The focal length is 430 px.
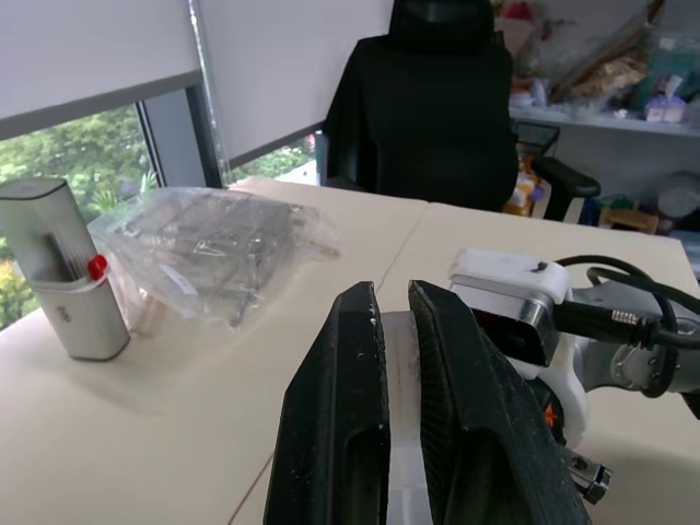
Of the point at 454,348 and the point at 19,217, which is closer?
the point at 454,348

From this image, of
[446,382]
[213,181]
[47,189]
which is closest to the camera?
[446,382]

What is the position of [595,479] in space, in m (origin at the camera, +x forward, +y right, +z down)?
(0.160, 0.092, 0.081)

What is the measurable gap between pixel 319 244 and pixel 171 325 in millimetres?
213

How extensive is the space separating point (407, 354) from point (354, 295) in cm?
1.6

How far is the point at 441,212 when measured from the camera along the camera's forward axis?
705mm

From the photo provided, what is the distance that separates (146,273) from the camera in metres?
0.371

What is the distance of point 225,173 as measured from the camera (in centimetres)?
108.8

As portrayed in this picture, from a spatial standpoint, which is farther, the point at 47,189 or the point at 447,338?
the point at 47,189

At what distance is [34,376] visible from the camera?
1.372 feet

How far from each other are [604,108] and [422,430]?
1.651 metres

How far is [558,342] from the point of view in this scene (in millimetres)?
186

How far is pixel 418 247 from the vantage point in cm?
60.0

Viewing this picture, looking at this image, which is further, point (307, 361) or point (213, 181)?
point (213, 181)

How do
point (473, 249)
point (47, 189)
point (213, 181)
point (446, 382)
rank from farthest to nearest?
1. point (213, 181)
2. point (47, 189)
3. point (473, 249)
4. point (446, 382)

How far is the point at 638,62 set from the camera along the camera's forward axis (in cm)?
132.2

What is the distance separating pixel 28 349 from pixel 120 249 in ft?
0.586

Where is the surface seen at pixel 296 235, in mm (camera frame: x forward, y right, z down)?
(570, -70, -37)

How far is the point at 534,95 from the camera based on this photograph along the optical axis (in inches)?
57.70

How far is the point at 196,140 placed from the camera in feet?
3.407

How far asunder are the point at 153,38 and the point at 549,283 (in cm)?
92.1

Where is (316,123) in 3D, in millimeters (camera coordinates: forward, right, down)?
(1306, -101, -427)

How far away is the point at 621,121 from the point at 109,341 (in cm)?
152.9
